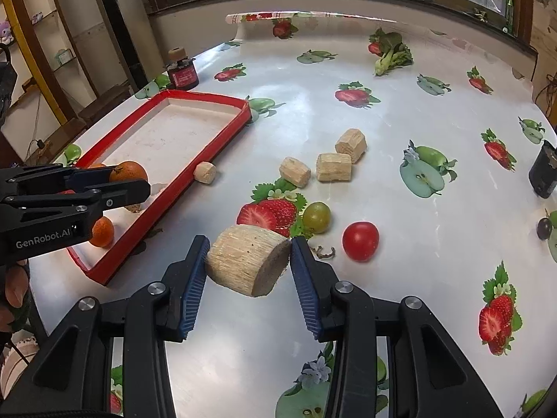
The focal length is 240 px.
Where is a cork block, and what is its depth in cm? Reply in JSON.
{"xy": [247, 258], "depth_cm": 10.2}
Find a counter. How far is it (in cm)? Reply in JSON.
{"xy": [418, 223], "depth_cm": 19.2}
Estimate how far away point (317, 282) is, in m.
0.082
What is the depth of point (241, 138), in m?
0.324
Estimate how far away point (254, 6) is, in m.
1.252
